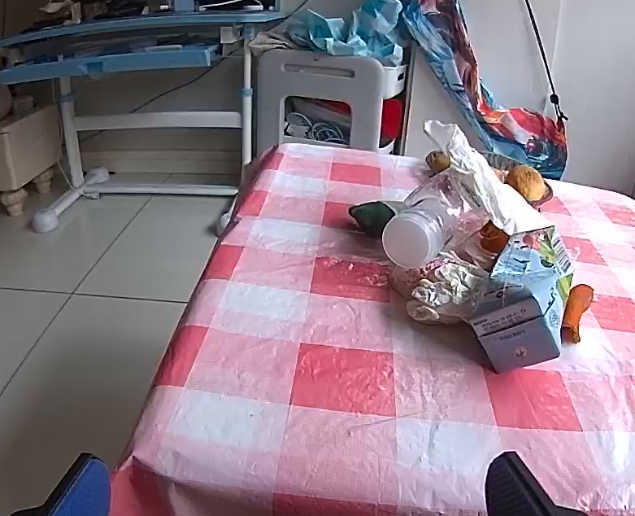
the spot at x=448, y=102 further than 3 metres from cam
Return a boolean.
false
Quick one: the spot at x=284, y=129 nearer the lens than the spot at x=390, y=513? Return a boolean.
false
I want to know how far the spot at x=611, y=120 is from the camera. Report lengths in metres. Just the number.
1.31
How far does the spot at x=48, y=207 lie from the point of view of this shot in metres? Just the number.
1.39
